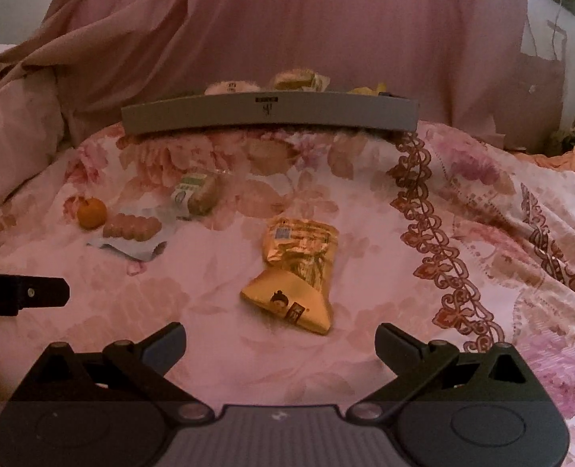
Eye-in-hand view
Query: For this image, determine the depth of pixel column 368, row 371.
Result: 15.2 cm
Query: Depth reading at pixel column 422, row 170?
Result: 29.4 cm
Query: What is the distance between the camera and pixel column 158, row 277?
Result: 22.3 cm
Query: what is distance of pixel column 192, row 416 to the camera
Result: 5.1 cm
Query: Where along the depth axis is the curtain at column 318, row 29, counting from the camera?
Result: 47.0 cm
